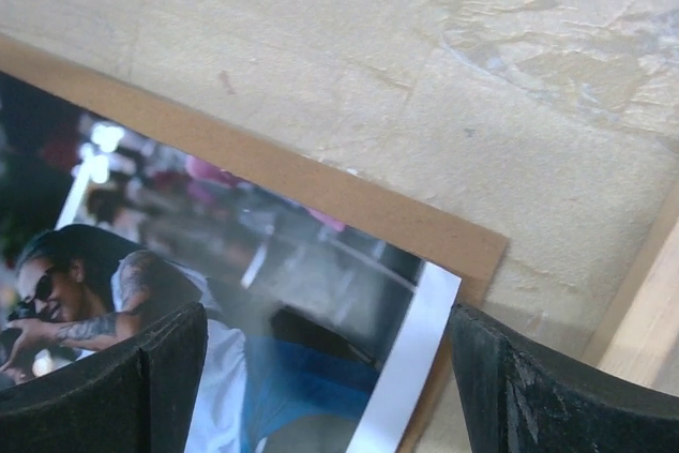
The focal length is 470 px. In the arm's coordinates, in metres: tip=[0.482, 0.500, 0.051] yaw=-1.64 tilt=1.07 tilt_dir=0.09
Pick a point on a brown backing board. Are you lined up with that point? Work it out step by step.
Brown backing board: pixel (464, 246)
Going straight down, the gripper lands at: (348, 315)
Error right in the image ≈ 0.043 m
Error up in the image ≈ 0.024 m
Image right, in the arm's axes = (cos(yaw), sin(yaw)) = (cos(-1.64), sin(-1.64)) = (-0.069, -0.998)
Image up, in the arm's axes = (-sin(yaw), cos(yaw)) = (0.998, -0.069)
Move = error right × image right + error up × image up = 0.043 × (-0.069, -0.998) + 0.024 × (0.998, -0.069) = (0.021, -0.045) m
Goal = tip + move = (0.482, 0.500) + (0.021, -0.045) = (0.503, 0.455) m
Length of the move = √(0.021² + (-0.045)²) = 0.050 m
Lined up (within 0.02 m)? 0.050 ≥ 0.02, so no
